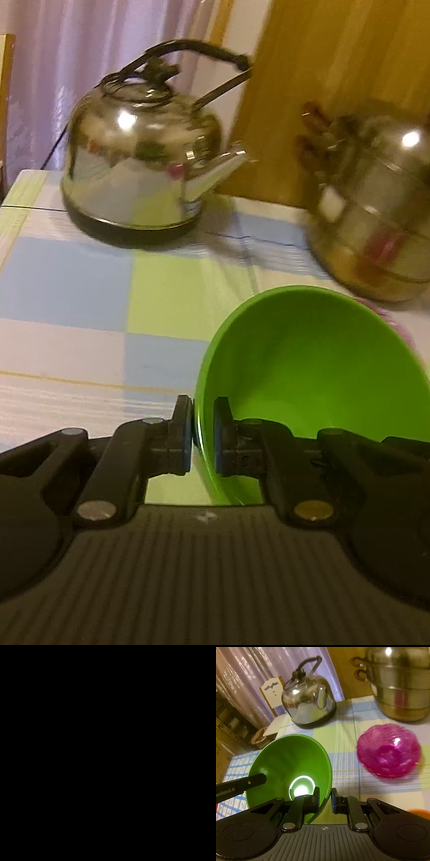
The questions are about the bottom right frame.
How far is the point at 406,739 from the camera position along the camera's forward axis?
300mm

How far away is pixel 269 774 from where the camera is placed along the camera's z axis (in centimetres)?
19.1

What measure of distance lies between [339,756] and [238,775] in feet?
3.762

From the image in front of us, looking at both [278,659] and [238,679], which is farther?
[238,679]

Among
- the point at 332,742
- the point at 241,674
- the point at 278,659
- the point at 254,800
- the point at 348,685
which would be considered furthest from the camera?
the point at 241,674

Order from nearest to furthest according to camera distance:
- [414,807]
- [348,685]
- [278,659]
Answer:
[414,807] < [348,685] < [278,659]

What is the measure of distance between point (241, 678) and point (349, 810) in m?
2.007

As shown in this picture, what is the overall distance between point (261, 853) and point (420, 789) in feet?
1.135

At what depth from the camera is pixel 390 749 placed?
328 millimetres

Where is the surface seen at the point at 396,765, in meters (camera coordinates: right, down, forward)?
(0.196, 0.028, 0.285)

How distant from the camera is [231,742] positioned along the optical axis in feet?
5.248

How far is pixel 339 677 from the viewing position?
1.696 ft

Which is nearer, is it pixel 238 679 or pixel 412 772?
pixel 412 772

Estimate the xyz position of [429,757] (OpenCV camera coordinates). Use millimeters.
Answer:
(324, 5, 269)

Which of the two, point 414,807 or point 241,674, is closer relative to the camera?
point 414,807

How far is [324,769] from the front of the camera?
15.5cm

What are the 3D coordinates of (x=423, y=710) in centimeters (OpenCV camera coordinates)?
(34.6, -15.9, 30.4)

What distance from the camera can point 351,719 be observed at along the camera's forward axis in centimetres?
49.5

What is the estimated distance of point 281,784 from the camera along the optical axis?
19.9cm

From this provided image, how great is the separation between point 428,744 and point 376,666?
0.993 feet

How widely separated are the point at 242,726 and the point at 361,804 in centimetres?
245.6

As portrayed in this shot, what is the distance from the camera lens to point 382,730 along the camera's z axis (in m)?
0.350

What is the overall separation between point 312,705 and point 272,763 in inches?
13.41
